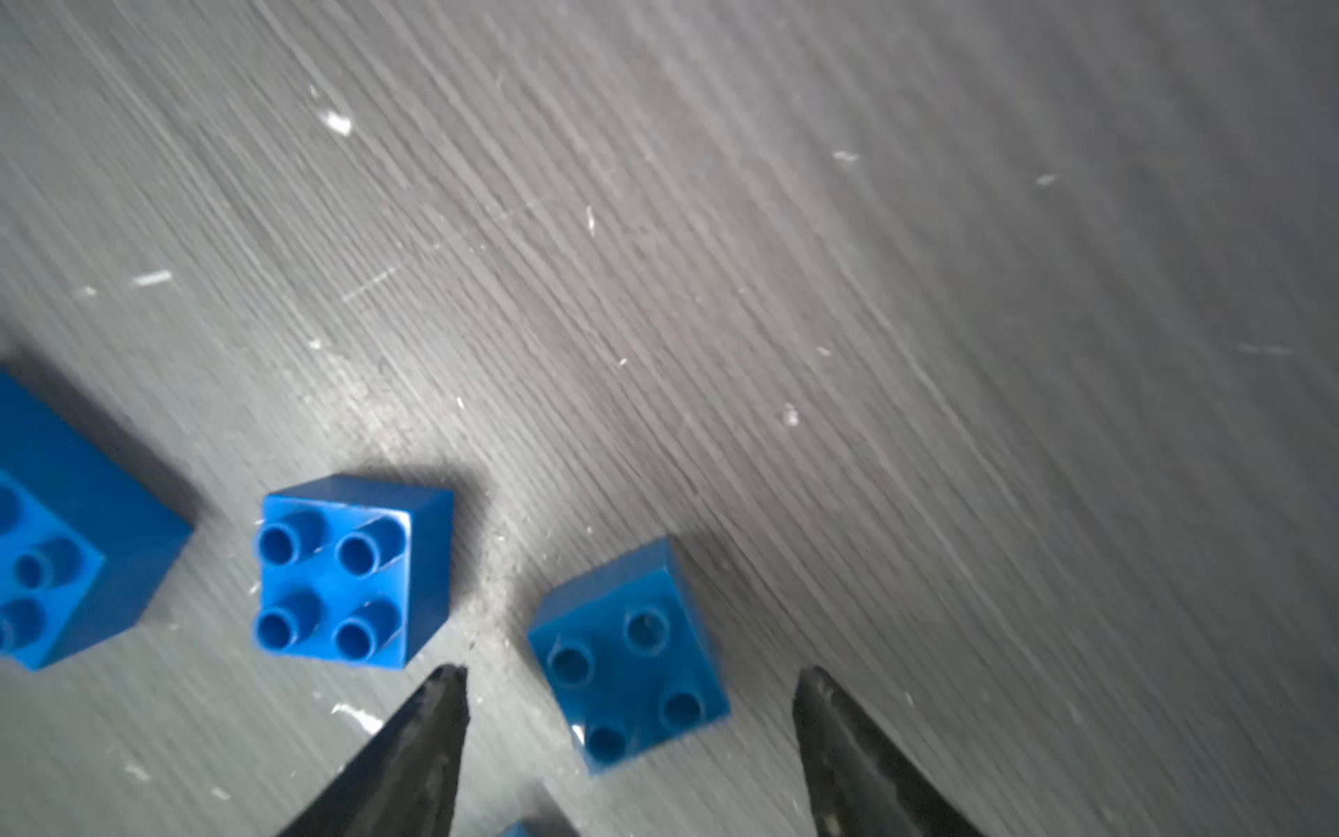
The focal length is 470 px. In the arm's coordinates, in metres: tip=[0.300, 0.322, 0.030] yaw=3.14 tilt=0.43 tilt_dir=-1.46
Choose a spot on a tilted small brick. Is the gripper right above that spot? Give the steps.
Tilted small brick: at (631, 653)
Where the gripper would land: (656, 688)
Gap right in the image ≈ -0.004 m
Gap up in the image ≈ 0.010 m
Image right, in the arm's axes = (cos(yaw), sin(yaw)) = (cos(3.14), sin(3.14)) = (-1.000, 0.002)
Image up, in the arm's axes = (-sin(yaw), cos(yaw)) = (-0.002, -1.000)
Move = gap right × image right + gap up × image up = -0.004 × (-1.000, 0.002) + 0.010 × (-0.002, -1.000) = (0.004, -0.010) m
Goal = tip + move = (0.300, 0.322) + (0.004, -0.010) = (0.304, 0.312) m
Length of the move = √(0.004² + (-0.010)²) = 0.011 m
Lined up (within 0.02 m)? 0.011 < 0.02, so yes
